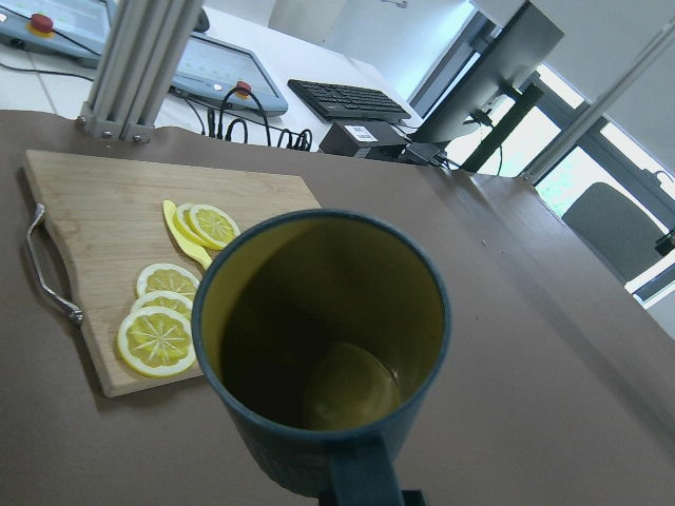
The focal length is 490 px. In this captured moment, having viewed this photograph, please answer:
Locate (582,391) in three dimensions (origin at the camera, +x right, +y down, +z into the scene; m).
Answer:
(0.370, 0.205, 0.741)

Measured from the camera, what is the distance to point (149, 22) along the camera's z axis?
447 millimetres

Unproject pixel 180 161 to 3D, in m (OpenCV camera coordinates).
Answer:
(-0.178, -0.107, 0.556)

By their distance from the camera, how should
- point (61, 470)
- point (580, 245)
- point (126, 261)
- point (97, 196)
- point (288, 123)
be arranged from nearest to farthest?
1. point (61, 470)
2. point (126, 261)
3. point (97, 196)
4. point (288, 123)
5. point (580, 245)

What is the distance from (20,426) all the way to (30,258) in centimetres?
13.6

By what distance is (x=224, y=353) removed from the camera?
0.180 m

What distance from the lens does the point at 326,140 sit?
1.030 meters

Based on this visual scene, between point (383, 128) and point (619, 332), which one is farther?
point (383, 128)

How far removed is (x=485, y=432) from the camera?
0.544 m

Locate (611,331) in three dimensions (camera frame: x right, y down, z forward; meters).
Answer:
(0.550, 0.152, 0.987)

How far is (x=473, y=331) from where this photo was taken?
2.225 feet

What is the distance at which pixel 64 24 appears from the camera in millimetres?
763

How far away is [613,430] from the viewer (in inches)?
28.05

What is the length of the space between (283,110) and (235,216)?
0.545 m

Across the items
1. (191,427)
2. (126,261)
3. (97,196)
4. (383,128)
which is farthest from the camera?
(383,128)

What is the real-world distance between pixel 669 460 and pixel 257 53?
115.7 centimetres

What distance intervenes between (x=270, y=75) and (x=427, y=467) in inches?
37.58

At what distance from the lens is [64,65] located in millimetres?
743

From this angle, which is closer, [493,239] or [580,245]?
[493,239]

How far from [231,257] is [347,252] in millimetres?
44

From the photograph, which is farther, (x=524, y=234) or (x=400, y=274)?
(x=524, y=234)

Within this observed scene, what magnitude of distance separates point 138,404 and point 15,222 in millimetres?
181

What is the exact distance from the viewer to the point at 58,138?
0.478 metres
